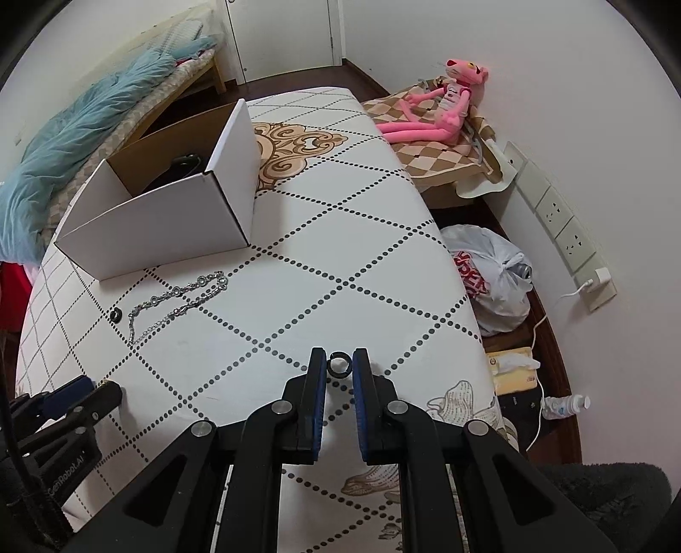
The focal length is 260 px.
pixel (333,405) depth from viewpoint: 12.8 centimetres
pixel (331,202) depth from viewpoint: 19.6 centimetres
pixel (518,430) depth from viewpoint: 42.8 centimetres
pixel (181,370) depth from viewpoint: 13.9 centimetres
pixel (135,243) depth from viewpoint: 15.1 centimetres
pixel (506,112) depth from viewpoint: 43.6 centimetres
